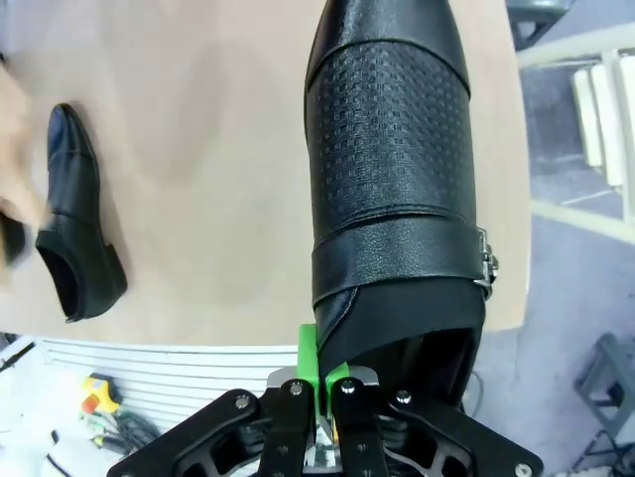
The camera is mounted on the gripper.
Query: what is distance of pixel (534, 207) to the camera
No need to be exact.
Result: 0.82 m.
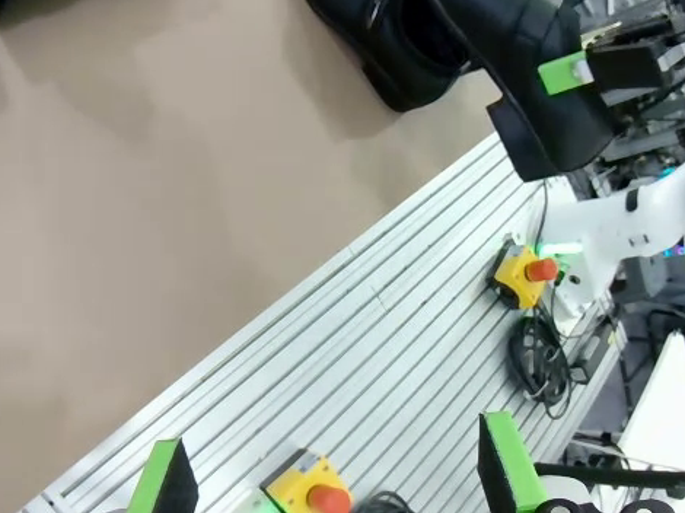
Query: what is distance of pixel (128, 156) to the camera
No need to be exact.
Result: 0.43 m.
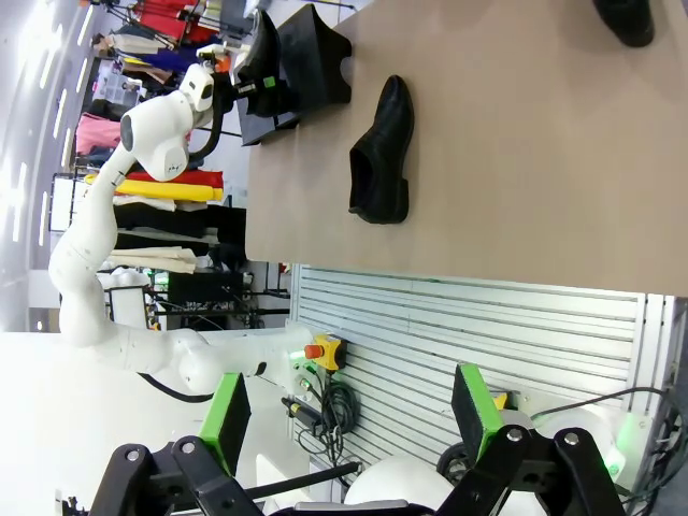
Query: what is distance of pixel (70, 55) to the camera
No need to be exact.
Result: 3.92 m.
